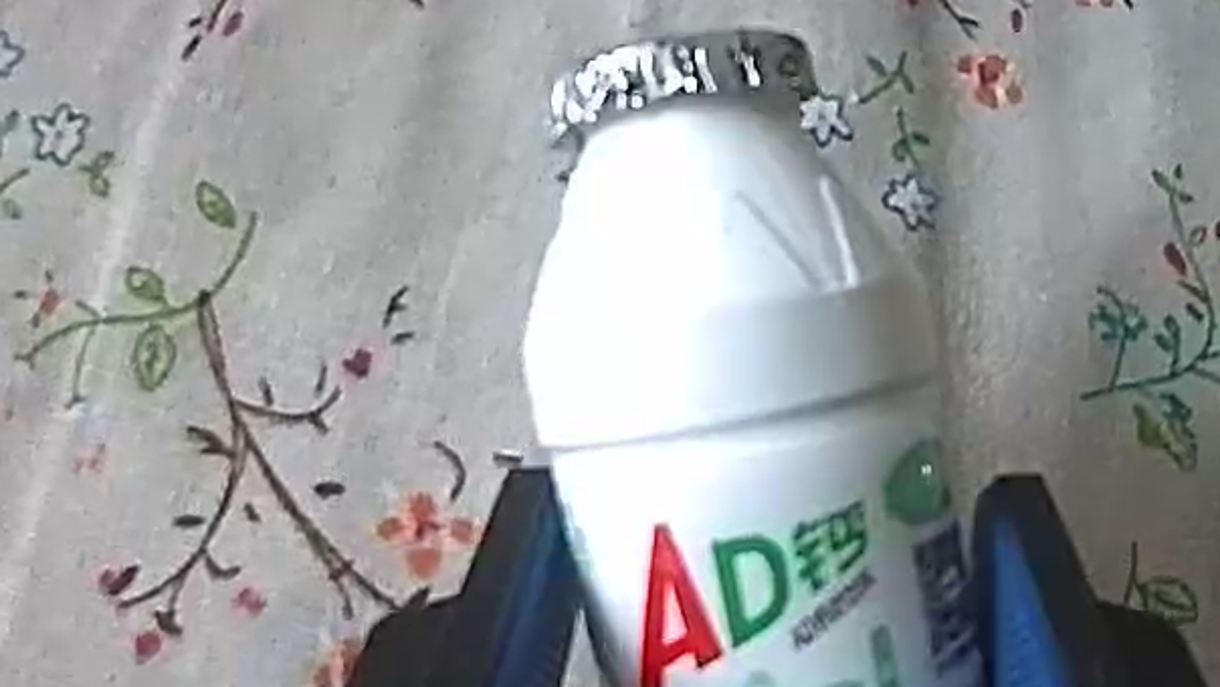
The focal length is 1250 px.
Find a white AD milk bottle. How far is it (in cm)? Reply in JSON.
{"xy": [798, 649], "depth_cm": 9.7}
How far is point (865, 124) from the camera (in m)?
0.184
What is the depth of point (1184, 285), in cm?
19.2
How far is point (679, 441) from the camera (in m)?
0.099
